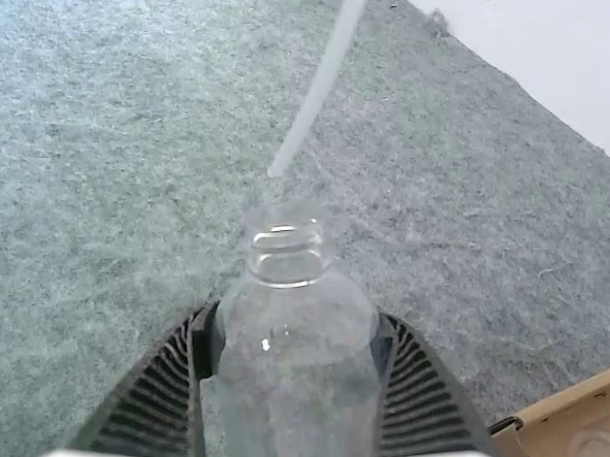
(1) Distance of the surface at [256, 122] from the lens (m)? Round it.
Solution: About 0.34 m.
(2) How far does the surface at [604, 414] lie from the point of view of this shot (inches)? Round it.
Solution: About 9 in.
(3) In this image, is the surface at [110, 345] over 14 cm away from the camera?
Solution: Yes.
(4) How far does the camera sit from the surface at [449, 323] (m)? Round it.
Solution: About 0.26 m.
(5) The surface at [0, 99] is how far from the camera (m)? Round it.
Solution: About 0.30 m.
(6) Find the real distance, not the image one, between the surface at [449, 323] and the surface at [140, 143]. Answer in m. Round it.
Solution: About 0.22 m.
